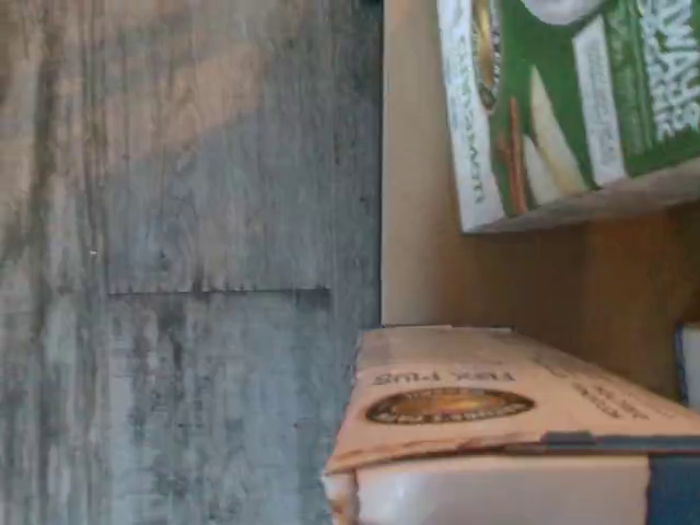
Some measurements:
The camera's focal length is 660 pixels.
Which sits in front relative to the camera, the point at [540, 177] or the point at [434, 311]?
A) the point at [434, 311]
B) the point at [540, 177]
-> B)
Compute the norm of the vector from the point at [434, 311] to the point at [499, 36].
A) 138 millimetres
B) 795 millimetres
C) 444 millimetres
D) 248 millimetres
-> A)
Compute the depth of the point at [499, 36] in camera coordinates.
A) 219 millimetres
B) 729 millimetres
C) 399 millimetres
-> A)
Would you say the point at [630, 118] is behind the point at [371, 276], depth-wise, from the camera's view?
A) No
B) Yes
-> A)
At what distance from the camera does the point at [214, 88] appear?
A) 396 millimetres
B) 215 millimetres
-> A)
